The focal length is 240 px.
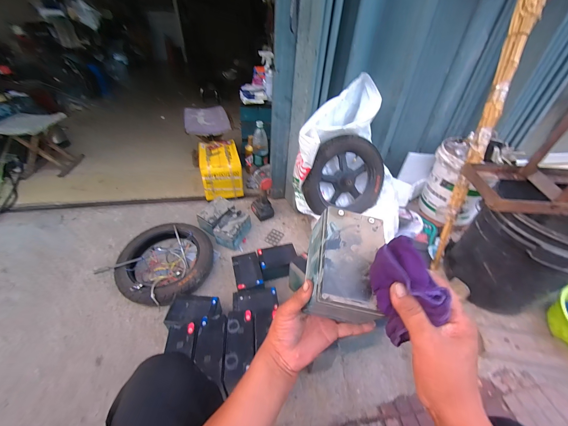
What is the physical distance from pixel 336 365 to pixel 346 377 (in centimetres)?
4.2

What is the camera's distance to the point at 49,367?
2.386ft

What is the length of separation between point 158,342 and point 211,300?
0.216m

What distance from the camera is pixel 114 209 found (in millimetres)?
1160

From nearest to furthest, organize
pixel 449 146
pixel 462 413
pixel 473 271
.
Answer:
pixel 462 413
pixel 473 271
pixel 449 146

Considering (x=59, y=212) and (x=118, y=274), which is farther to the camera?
(x=59, y=212)

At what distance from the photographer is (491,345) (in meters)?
0.805

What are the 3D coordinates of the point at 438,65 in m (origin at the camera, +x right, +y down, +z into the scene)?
(0.652, -0.624, 1.015)

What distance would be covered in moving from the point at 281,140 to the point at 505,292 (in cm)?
103.3

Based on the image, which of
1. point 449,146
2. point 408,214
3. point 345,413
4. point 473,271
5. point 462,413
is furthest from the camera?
point 408,214

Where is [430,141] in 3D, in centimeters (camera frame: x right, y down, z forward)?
(73.8, -36.0, 121.1)

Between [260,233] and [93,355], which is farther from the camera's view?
[260,233]

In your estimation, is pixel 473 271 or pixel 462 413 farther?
pixel 473 271

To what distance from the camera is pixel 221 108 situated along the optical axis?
150.2cm

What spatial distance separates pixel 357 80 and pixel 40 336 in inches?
58.52

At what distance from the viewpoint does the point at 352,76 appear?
933mm

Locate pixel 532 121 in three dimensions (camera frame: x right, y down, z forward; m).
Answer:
(1.178, -0.434, 1.142)

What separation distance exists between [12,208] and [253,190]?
1102mm

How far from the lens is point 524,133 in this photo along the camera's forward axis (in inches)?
46.25

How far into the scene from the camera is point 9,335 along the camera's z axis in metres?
0.788

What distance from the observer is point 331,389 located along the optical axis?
71.9cm

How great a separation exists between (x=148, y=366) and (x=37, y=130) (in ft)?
5.560

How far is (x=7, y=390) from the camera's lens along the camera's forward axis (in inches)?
26.41
